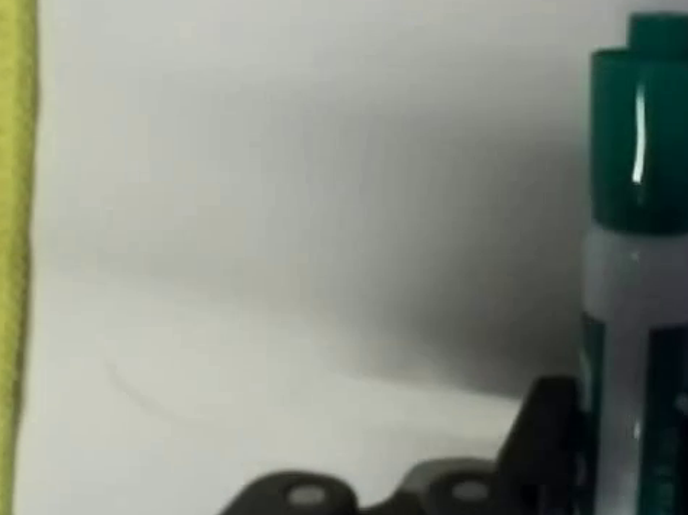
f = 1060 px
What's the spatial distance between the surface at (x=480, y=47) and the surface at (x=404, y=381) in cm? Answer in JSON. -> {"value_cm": 5.5}
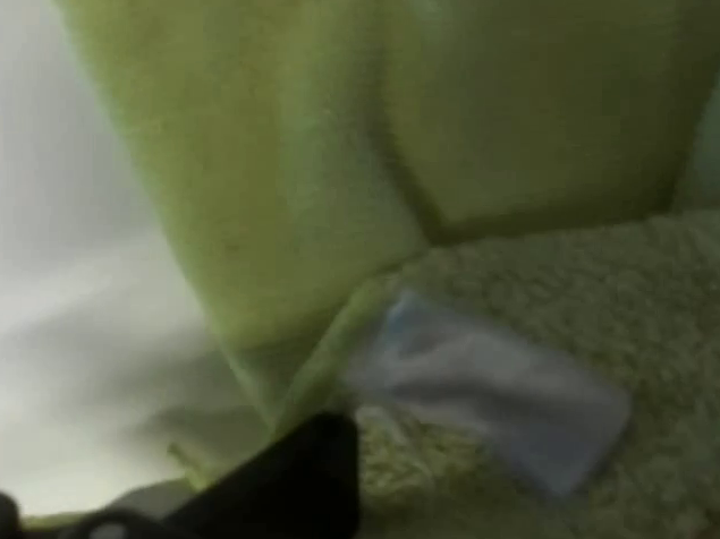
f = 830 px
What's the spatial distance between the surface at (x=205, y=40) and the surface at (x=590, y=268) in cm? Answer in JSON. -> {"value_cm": 7.1}
